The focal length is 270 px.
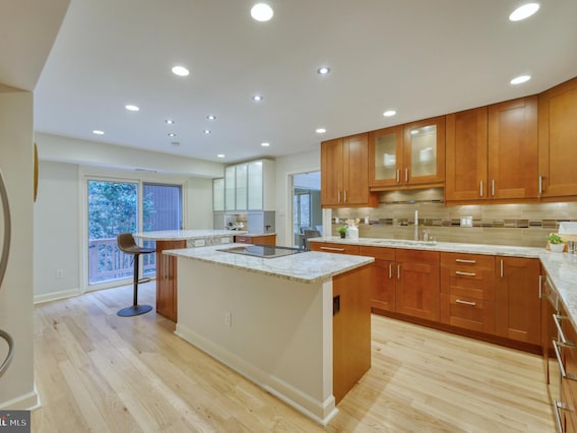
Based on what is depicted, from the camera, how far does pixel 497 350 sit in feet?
8.52

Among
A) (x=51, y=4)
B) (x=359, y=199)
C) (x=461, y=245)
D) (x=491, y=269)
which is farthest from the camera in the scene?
(x=359, y=199)

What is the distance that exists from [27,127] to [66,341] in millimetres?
2217

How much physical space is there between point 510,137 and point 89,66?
3.95 m

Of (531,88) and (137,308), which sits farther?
(137,308)

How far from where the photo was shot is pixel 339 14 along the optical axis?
1585 mm

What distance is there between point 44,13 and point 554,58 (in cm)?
321

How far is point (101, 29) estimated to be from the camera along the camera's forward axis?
1689 millimetres

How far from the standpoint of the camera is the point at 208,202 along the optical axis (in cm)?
645

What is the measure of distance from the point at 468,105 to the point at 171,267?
388 cm

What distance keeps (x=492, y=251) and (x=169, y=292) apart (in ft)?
11.9

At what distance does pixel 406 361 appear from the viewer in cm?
238

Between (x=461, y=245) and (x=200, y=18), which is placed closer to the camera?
(x=200, y=18)

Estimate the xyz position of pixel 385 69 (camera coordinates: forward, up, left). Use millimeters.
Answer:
(2185, 1191, -786)

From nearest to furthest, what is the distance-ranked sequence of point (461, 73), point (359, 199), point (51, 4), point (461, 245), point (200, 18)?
point (51, 4) → point (200, 18) → point (461, 73) → point (461, 245) → point (359, 199)

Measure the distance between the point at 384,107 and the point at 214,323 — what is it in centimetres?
283

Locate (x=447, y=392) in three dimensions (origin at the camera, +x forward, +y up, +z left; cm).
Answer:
(196, -128, -115)

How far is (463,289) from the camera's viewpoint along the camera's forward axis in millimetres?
2819

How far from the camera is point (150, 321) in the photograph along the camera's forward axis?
10.8 ft

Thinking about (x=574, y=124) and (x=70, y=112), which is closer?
(x=574, y=124)

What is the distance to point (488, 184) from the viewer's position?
2.94m

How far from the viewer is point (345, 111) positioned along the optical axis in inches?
121

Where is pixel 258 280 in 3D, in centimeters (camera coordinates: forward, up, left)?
(206, -49, 23)
